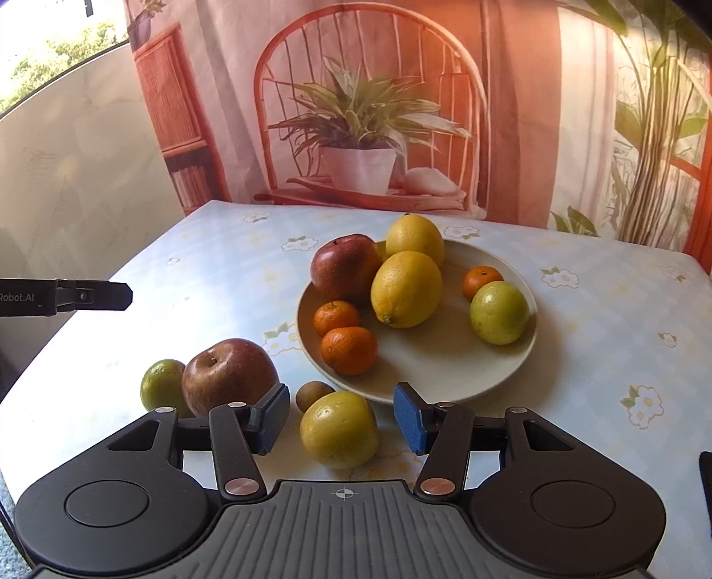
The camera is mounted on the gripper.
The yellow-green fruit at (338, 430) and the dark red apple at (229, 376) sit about 73 millimetres from each other.
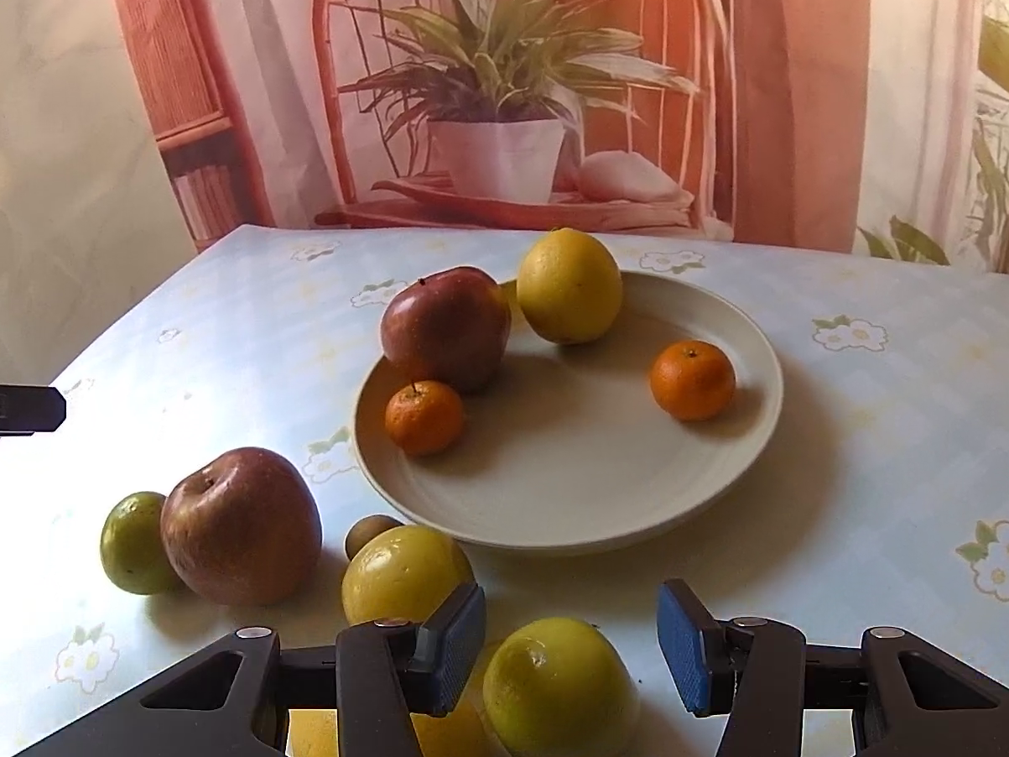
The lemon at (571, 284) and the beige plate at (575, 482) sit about 101 millimetres from each other.
